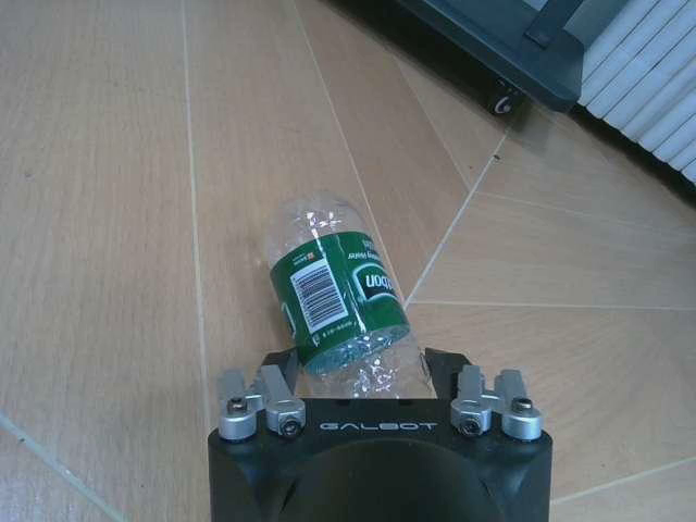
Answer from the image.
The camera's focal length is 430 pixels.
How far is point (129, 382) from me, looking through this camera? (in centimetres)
19.8 centimeters
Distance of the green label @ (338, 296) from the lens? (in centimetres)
19.6 centimeters
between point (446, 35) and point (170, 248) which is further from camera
point (446, 35)
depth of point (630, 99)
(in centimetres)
72.7 centimeters
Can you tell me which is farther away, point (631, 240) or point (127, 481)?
point (631, 240)
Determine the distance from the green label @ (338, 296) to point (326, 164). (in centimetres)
20.2 centimeters
